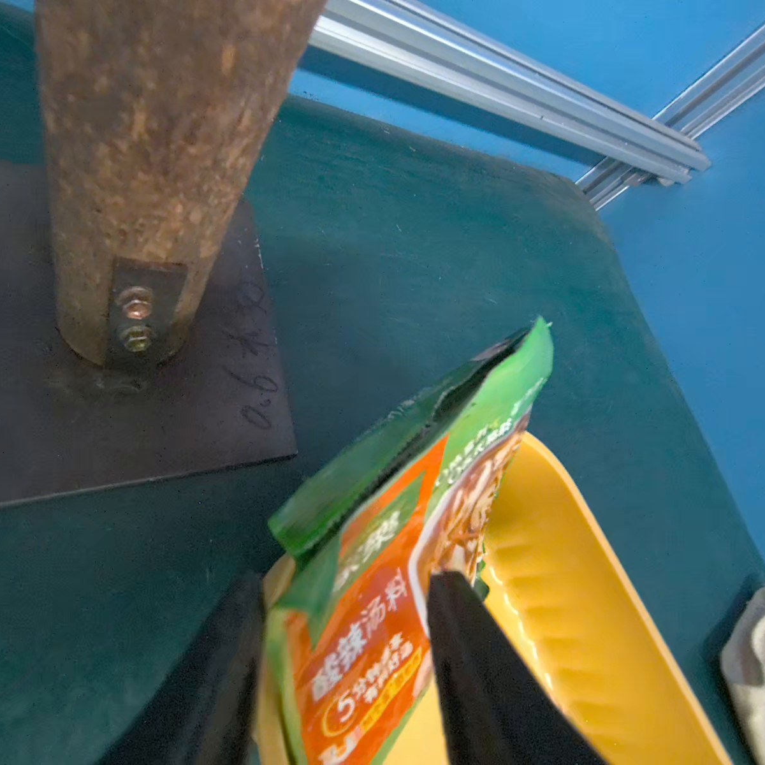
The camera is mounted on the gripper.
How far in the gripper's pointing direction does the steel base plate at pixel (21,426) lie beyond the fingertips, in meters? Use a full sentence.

The forward offset of the steel base plate at pixel (21,426) from the gripper's fingertips along the gripper's axis is 0.074 meters.

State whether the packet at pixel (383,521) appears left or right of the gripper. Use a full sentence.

To center on the packet at pixel (383,521), the arm must translate right.

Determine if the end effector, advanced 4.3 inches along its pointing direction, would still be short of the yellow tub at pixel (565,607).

no

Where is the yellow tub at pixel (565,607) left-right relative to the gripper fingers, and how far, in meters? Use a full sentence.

The lateral move that lines the hand up with the yellow tub at pixel (565,607) is 0.112 meters to the right.

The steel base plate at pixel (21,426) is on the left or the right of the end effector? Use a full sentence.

In the photo, the steel base plate at pixel (21,426) is found to the left of the gripper.

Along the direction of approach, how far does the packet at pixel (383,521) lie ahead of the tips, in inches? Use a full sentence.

The remaining forward travel before the fingers are even with the packet at pixel (383,521) is 0.8 inches.

